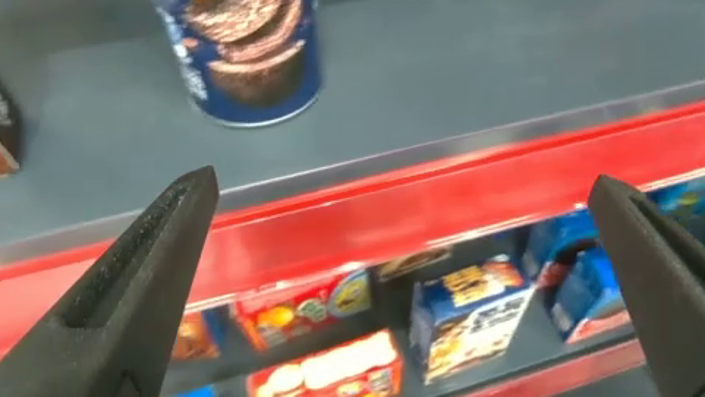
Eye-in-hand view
**If you measured straight from the upright blue can at x=241, y=34 to pixel x=93, y=356 with a ruler, what would you get? Give it in inches.**
roughly 5.9 in

**How far off is pixel x=582, y=37 from pixel x=481, y=391? Give it in inches.**
roughly 16.8 in

**Find the depth of the upright blue can at x=241, y=34. Give it in inches.**
roughly 7.6 in

**the camera and pixel x=93, y=356 less than 4.3 in apart? True or false?**
true

**how far is it pixel x=699, y=56 to pixel x=658, y=355
Give it in inches.**
roughly 9.2 in

**Give me the direct distance from pixel x=75, y=337 to pixel x=673, y=176. Give it in inches.**
roughly 10.9 in

